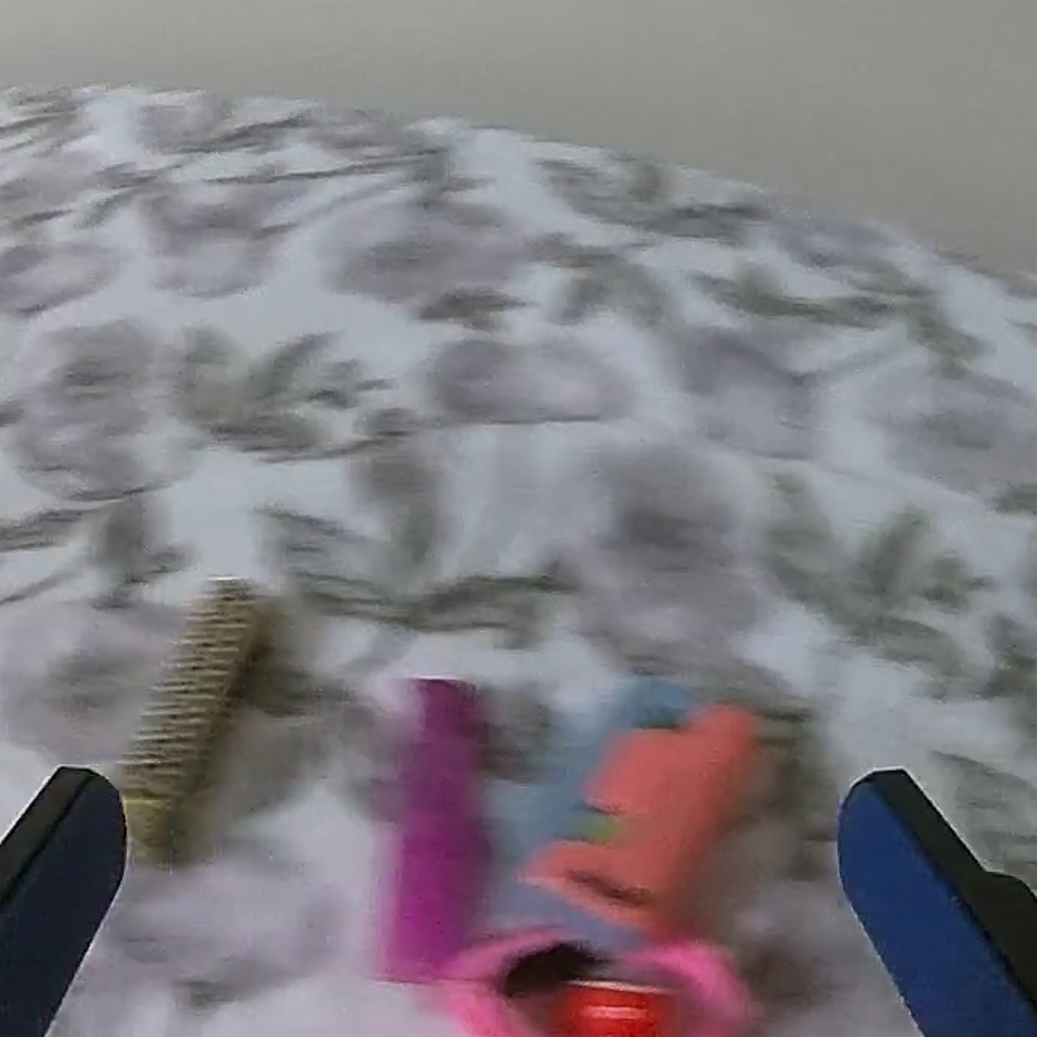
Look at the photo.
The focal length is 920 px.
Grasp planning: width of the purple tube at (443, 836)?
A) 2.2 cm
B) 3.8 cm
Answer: A
